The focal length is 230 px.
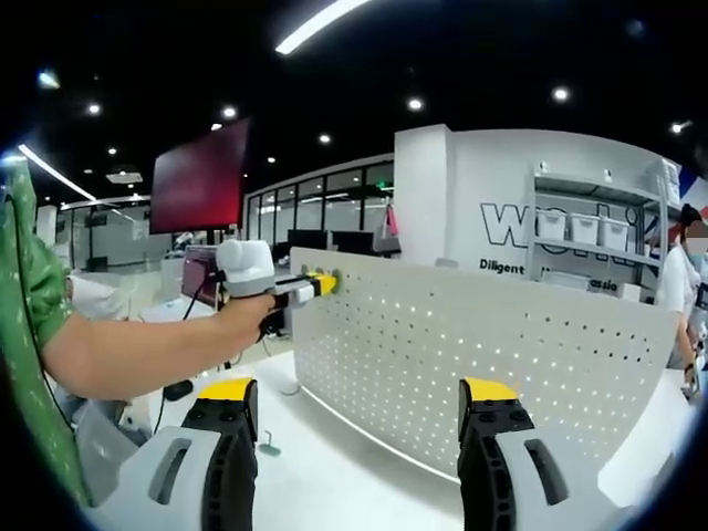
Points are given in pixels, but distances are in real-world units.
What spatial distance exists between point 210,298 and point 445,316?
2.586 ft

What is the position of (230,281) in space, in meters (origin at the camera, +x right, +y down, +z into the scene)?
(-0.162, 0.010, 0.268)

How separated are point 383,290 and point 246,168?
0.533 m

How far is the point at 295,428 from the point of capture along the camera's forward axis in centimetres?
41.5

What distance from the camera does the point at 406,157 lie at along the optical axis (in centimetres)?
258.3

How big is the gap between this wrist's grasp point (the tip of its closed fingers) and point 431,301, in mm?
189

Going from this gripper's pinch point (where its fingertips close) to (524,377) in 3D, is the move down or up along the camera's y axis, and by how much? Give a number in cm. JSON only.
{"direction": "down", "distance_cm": 7.1}

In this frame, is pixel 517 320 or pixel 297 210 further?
pixel 297 210

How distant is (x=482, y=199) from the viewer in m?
2.283

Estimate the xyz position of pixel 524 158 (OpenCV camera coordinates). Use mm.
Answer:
(1840, -1269, 1857)

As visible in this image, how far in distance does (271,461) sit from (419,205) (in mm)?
2668

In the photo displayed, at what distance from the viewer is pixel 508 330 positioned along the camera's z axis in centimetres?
22.7

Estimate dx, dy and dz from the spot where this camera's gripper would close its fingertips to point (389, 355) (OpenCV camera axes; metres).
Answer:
(0.039, 0.074, 0.225)

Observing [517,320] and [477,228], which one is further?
[477,228]

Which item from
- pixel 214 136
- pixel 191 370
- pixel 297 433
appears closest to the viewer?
pixel 191 370

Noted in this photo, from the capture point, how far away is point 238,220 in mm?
590

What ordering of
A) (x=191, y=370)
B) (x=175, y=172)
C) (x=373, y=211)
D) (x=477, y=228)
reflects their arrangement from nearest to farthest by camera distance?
(x=191, y=370) < (x=175, y=172) < (x=477, y=228) < (x=373, y=211)

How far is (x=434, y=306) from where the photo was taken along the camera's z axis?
0.294 metres

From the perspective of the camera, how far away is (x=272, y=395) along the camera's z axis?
51.9 cm

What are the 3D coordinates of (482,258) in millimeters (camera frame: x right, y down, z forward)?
(1409, -174, 2372)

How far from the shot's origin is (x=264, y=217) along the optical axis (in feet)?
18.666

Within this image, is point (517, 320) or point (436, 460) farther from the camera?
point (436, 460)

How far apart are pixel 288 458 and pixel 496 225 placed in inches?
105.11

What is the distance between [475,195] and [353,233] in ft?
6.495

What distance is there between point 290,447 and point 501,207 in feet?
8.877

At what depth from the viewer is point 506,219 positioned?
213.9 centimetres

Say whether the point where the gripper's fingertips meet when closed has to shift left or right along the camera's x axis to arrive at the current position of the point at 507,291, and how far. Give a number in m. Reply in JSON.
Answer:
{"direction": "right", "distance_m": 0.158}
